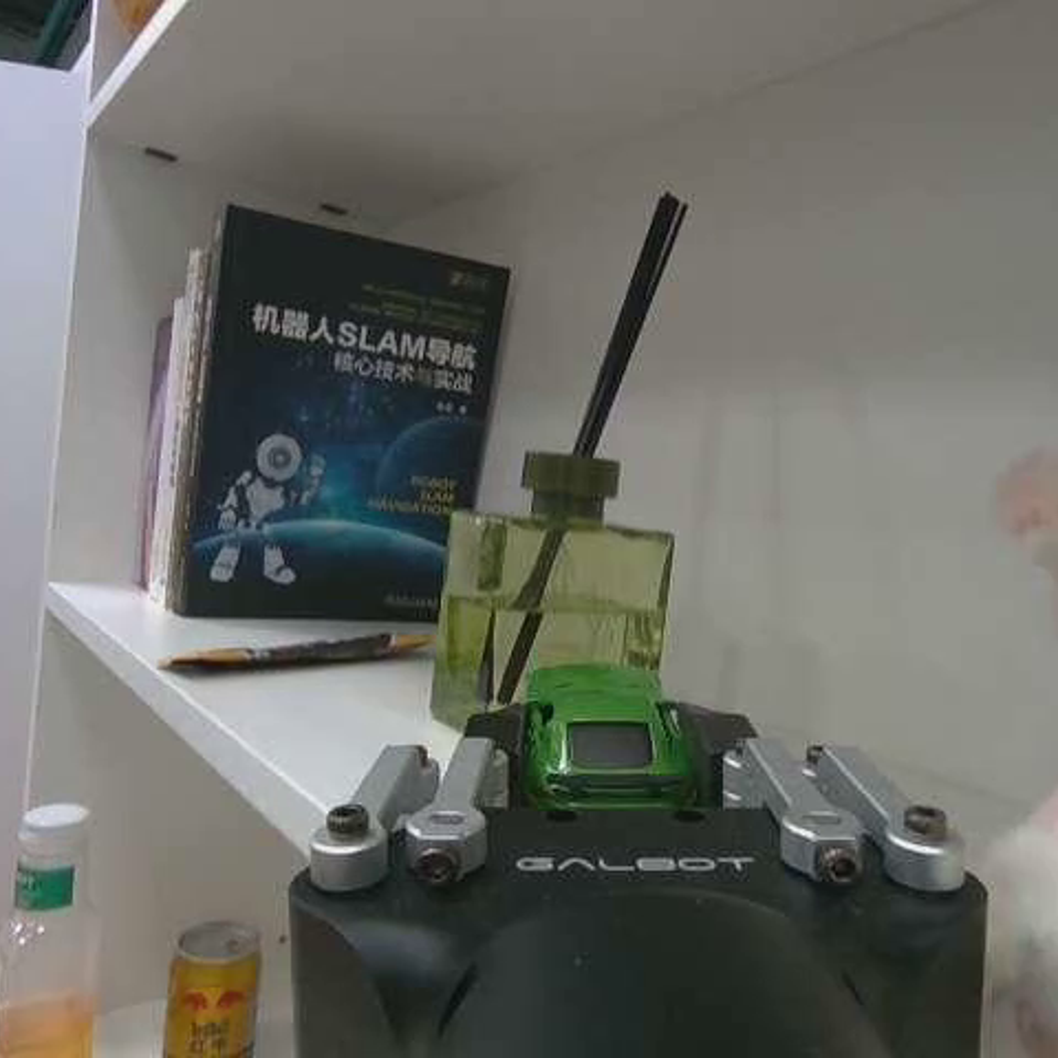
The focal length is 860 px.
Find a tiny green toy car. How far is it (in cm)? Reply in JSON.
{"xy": [609, 739], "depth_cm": 19.3}
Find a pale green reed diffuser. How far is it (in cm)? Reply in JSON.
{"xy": [554, 583], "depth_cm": 34.8}
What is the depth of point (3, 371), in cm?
175.6
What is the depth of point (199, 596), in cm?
54.7
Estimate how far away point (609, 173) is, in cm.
53.5
